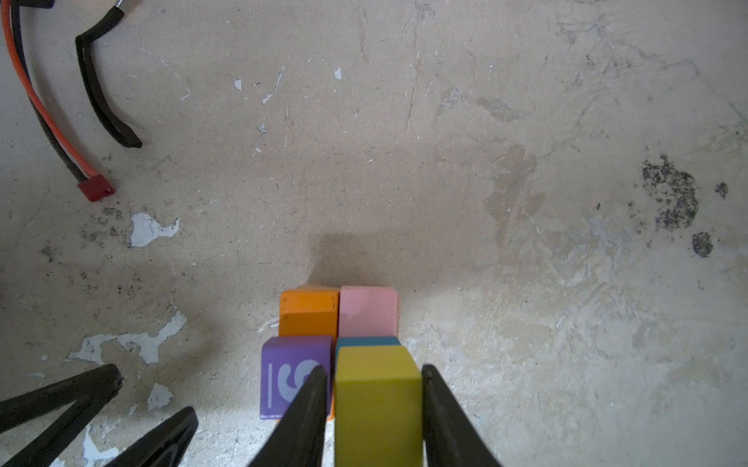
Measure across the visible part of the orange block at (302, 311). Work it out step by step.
Actual size ≈ 2.9 cm
Edges: (280, 310), (338, 313)
Apparent size = √((338 - 280)² + (313 - 310)²) = 58 px
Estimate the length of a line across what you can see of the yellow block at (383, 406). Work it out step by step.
Actual size ≈ 2.8 cm
Edges: (336, 406), (421, 406)
Apparent size = 421 - 336 = 85 px
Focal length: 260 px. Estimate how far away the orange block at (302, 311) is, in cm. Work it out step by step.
Depth = focal length · actual size / apparent size = 260 · 2.9 / 58 = 13.0 cm
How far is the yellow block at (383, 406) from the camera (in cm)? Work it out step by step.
Depth = focal length · actual size / apparent size = 260 · 2.8 / 85 = 8.6 cm
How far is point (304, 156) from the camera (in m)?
0.186
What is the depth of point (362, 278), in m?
0.180
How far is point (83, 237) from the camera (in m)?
0.168
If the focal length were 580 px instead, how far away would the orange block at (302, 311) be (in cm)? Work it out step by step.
Depth = focal length · actual size / apparent size = 580 · 2.9 / 58 = 29.0 cm
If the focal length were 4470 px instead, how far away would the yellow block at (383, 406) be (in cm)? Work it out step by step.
Depth = focal length · actual size / apparent size = 4470 · 2.8 / 85 = 147.2 cm
